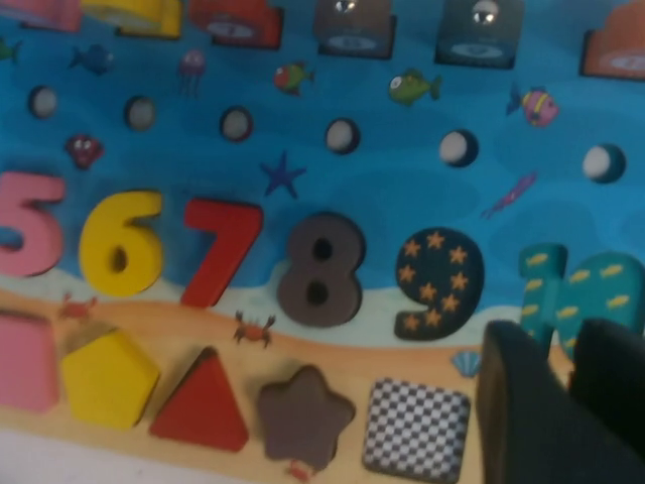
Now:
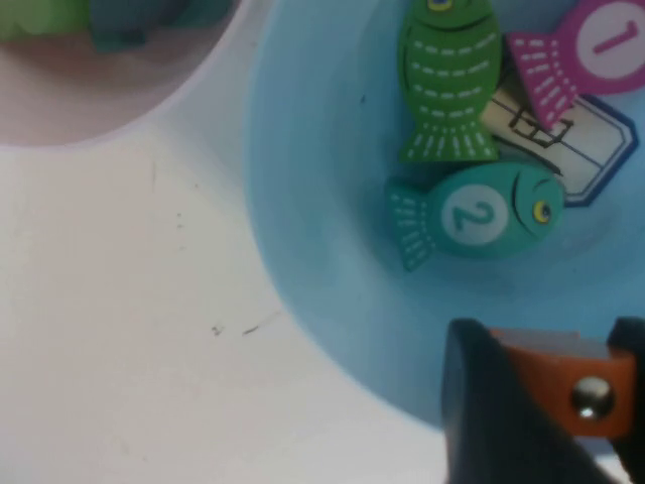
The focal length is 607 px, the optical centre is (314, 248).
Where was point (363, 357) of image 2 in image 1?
out of view
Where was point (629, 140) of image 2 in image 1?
out of view
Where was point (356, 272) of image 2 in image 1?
out of view
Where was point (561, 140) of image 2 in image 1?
out of view
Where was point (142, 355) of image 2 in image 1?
out of view
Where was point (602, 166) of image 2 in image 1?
out of view
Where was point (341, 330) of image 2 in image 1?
out of view
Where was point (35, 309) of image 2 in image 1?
out of view
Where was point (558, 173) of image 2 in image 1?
out of view
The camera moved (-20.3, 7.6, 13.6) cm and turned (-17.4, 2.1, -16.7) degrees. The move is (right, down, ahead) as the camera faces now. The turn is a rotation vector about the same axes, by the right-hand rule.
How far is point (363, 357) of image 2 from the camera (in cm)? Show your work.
Same point in image 1: out of view, so can't triangulate
Depth by eye ≈ 13.7 cm
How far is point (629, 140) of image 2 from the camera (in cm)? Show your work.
Same point in image 1: out of view, so can't triangulate
Depth by eye ≈ 14.6 cm
